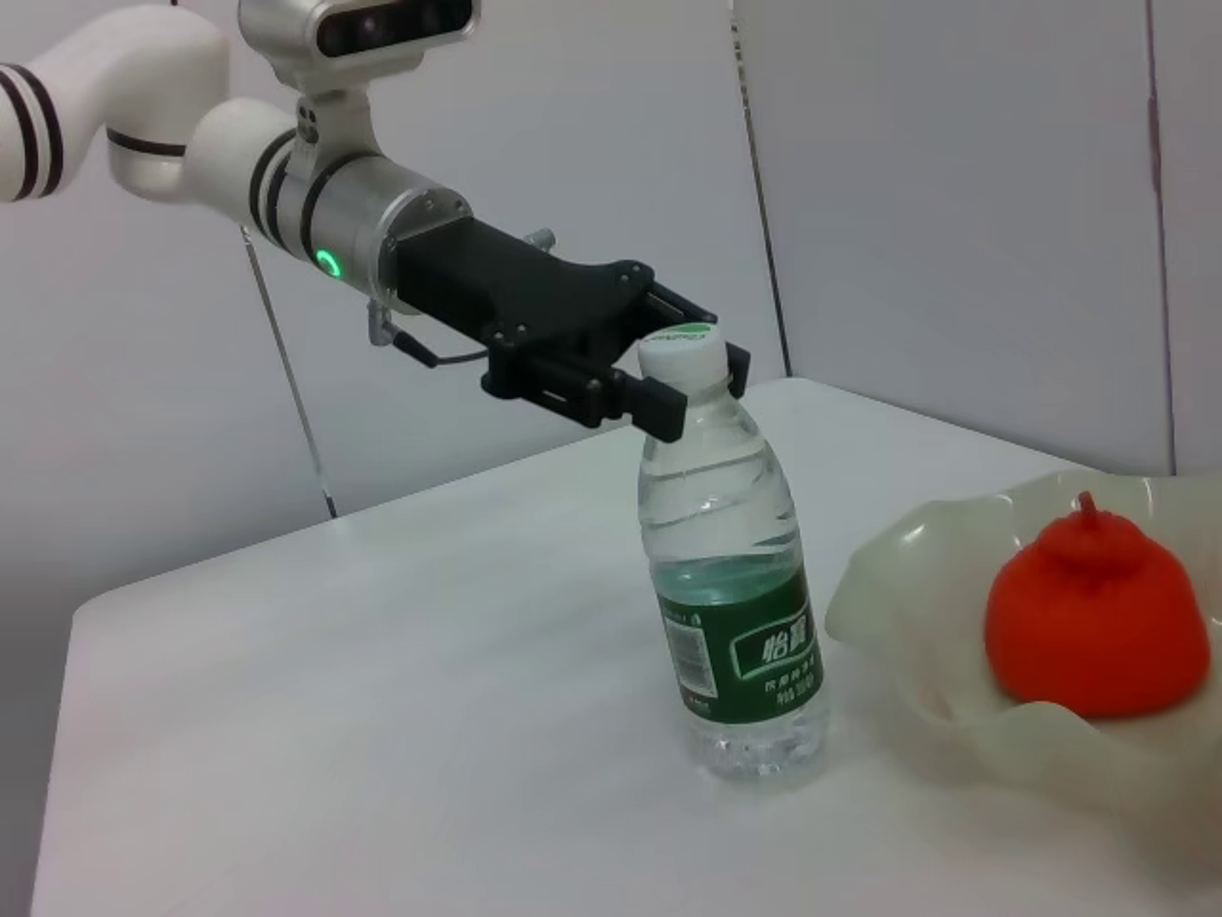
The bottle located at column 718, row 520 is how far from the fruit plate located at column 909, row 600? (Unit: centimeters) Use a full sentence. The actual distance between the fruit plate located at column 909, row 600 and the bottle located at column 718, row 520 is close to 12.0 centimeters.
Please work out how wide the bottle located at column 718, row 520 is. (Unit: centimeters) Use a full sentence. The bottle located at column 718, row 520 is roughly 6.1 centimeters across.
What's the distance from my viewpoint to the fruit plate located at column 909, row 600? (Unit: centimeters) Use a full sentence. The distance between the lens and the fruit plate located at column 909, row 600 is 52.2 centimeters.
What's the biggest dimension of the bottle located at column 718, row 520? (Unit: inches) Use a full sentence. The real-world length of the bottle located at column 718, row 520 comes to approximately 7.5 inches.
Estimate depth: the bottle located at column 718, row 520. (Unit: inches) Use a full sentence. The estimated depth of the bottle located at column 718, row 520 from the camera is 17.9 inches.
